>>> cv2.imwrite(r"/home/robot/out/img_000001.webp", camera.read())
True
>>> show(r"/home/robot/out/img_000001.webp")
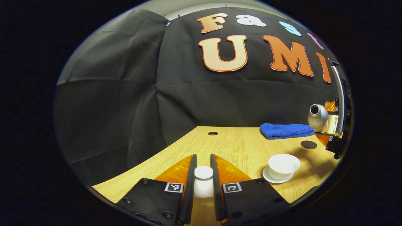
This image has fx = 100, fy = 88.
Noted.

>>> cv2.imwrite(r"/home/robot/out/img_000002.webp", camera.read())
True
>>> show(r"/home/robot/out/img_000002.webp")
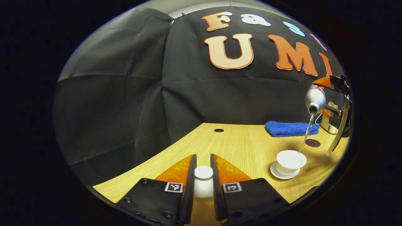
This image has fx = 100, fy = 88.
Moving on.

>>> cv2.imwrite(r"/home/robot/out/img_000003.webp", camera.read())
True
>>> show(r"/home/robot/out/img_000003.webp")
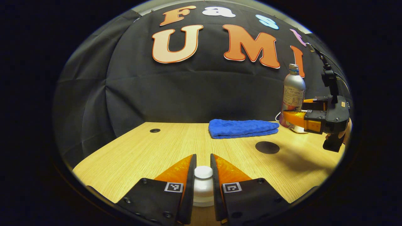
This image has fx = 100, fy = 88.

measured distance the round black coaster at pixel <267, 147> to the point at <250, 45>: 602 millimetres
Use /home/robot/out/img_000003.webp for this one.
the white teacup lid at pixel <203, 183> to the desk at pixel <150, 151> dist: 255 millimetres
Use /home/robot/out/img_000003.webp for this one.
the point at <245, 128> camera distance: 405 millimetres
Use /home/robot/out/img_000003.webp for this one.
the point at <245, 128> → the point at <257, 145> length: 112 millimetres
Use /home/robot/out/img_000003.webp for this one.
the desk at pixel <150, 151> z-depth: 271 millimetres
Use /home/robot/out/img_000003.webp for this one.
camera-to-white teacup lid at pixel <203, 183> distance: 81 millimetres
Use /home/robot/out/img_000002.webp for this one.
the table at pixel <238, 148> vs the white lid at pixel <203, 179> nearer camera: the white lid
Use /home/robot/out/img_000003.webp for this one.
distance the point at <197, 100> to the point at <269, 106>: 460 millimetres
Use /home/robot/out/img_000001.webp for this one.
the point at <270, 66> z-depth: 440 millimetres
